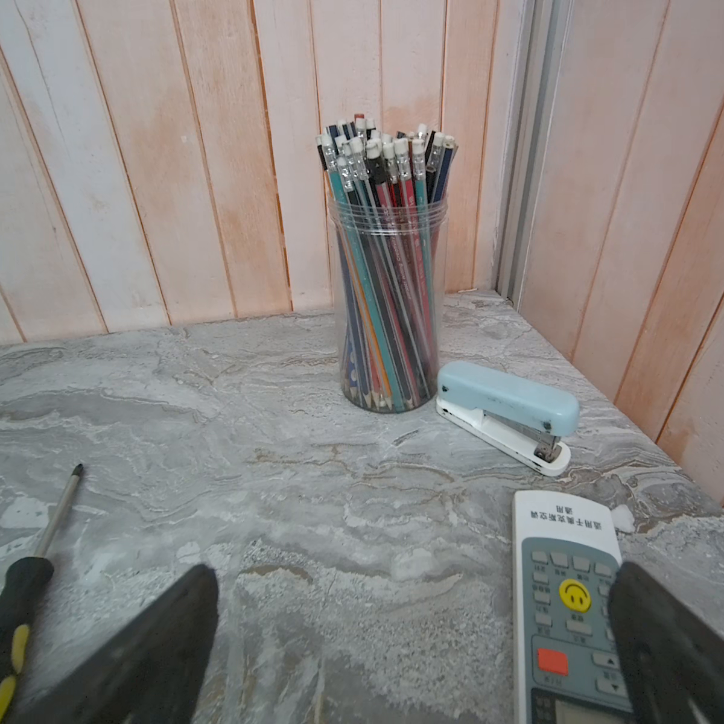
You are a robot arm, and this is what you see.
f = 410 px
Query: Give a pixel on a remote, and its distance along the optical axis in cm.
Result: (x=569, y=601), 19 cm
